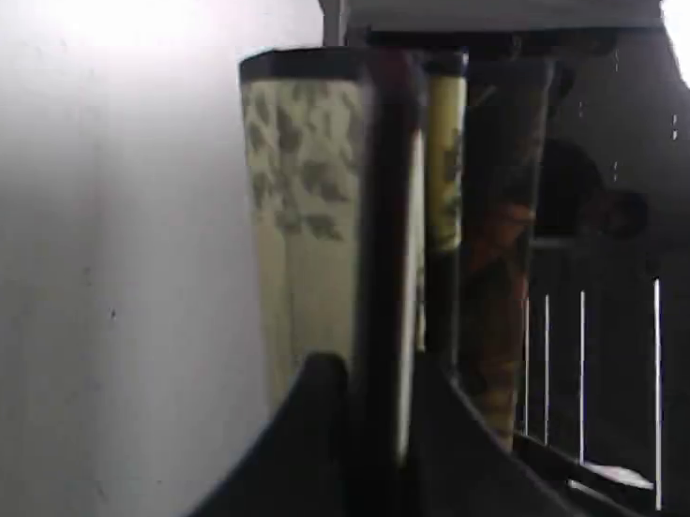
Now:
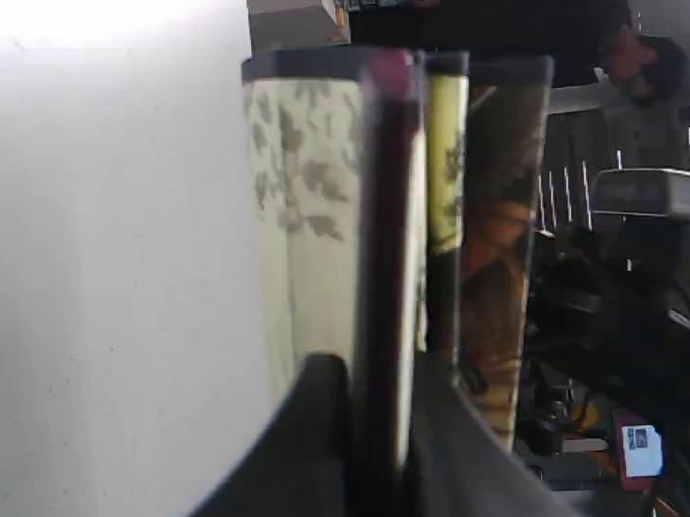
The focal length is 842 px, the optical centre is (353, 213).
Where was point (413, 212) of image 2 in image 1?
moved
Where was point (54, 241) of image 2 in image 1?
[181, 329]
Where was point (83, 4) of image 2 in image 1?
[227, 101]
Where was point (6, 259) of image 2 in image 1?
[151, 345]
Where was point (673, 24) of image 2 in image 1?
[649, 179]
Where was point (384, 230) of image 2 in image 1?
moved
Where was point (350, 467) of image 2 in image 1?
on the gripper
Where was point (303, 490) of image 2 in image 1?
on the gripper
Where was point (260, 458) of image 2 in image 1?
on the gripper
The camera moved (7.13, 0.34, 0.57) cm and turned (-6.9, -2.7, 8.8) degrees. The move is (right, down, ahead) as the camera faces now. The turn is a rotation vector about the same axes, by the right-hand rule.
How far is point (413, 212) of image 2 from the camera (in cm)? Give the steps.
Match in image 1: it moved, so can't triangulate
Estimated depth ≈ 8.5 cm
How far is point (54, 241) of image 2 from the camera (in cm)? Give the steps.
Match in image 1: (181, 329)
Lens distortion: small
Corrected for the turn = (181, 329) rotated by (6.9, 2.7, -8.8) degrees = (235, 248)
Shift in x = 235 − 54 = 181 px
Pixels from centre = 235 − 353 = -118 px
Depth = (focal length × move right − pixels from centre × move ahead) / shift = (842 × 7.13 − (-118) × 0.57) / 181 = (6003.46 − (-67.26)) / 181 = 6070.72 / 181 = 33.5 cm
